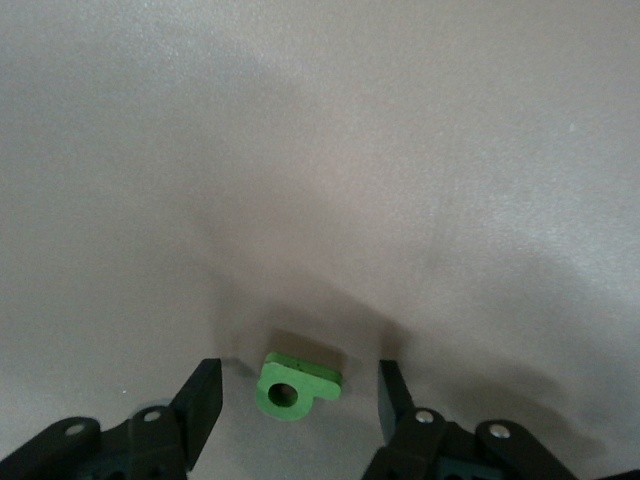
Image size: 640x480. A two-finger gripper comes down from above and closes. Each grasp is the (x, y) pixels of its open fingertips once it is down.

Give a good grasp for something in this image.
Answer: [[280, 434], [315, 339]]

